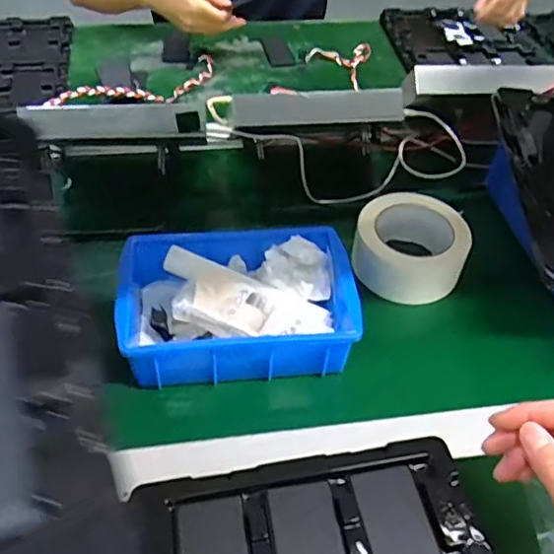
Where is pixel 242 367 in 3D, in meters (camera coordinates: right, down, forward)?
(-0.029, 0.076, 0.496)

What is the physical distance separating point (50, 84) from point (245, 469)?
636 millimetres

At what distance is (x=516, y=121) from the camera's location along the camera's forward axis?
609 mm

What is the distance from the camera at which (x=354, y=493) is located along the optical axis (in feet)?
1.27

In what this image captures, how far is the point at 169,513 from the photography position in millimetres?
374

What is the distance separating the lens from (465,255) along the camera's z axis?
1.918ft

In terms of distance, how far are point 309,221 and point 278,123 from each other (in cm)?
11.4

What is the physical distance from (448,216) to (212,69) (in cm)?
44.2

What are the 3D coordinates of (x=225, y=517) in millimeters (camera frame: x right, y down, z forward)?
(-33, 154, 376)

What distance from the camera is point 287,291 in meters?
0.52

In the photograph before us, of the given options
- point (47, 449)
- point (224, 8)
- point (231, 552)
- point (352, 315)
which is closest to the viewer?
point (47, 449)

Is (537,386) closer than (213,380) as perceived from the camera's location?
No

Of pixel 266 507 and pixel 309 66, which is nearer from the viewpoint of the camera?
pixel 266 507

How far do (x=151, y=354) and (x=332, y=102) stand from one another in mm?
339

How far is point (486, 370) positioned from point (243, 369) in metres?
0.25

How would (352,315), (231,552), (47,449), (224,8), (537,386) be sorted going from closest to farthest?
1. (47,449)
2. (231,552)
3. (352,315)
4. (537,386)
5. (224,8)

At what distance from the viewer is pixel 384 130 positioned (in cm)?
73.3

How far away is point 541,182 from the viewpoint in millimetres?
556

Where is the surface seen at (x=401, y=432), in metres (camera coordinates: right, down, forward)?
(0.100, 0.124, 0.469)

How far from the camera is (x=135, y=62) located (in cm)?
86.8

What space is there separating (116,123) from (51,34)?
0.40 m

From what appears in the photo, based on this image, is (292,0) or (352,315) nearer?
(352,315)

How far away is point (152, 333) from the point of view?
0.53 metres
